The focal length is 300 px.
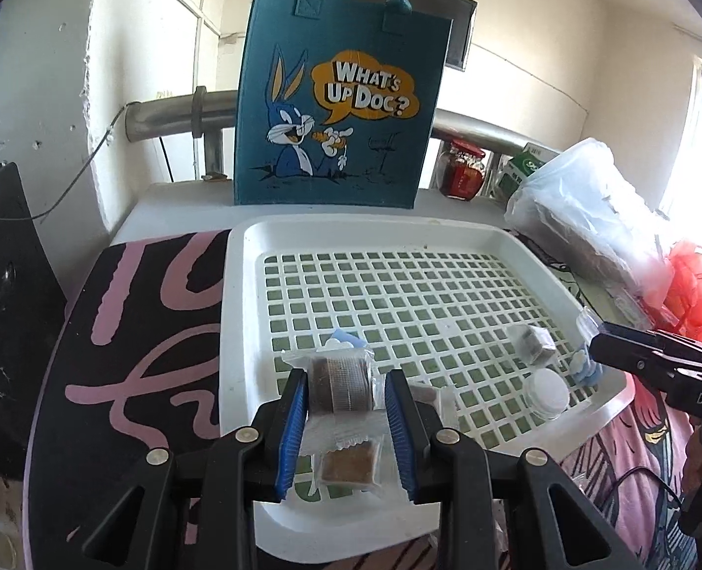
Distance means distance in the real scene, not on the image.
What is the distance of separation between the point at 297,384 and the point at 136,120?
1.477ft

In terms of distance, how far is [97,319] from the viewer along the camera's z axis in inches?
7.06

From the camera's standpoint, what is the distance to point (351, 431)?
0.343 feet

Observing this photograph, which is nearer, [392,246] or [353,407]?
[353,407]

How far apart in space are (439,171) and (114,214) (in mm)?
527

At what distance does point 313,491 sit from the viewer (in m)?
0.120

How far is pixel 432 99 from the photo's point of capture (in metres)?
0.341

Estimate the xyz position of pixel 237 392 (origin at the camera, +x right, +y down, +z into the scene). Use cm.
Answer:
(-5.4, 5.1, 13.1)

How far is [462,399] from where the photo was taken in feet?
0.576

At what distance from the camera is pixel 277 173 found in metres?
0.361

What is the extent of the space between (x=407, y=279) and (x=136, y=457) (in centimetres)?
24.7

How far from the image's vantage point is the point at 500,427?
0.161 metres

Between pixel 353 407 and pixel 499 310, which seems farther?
pixel 499 310

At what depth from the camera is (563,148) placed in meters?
1.793

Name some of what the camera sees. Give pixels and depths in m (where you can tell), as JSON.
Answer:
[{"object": "white slotted tray", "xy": [244, 314], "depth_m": 0.172}, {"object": "small wrapped brown square", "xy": [348, 467], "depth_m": 0.117}, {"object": "clear-wrapped snack packet", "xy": [340, 383]}, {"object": "blue-and-white wrapper", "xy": [584, 364], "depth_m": 0.193}, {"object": "blue tote bag", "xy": [343, 117], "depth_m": 0.347}, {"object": "white round cap", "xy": [547, 393], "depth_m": 0.171}]

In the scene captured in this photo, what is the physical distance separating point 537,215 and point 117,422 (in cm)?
54.0

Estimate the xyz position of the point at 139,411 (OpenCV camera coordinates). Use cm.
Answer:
(-12.8, 7.5, 13.8)

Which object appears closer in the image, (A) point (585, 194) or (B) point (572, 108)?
(A) point (585, 194)
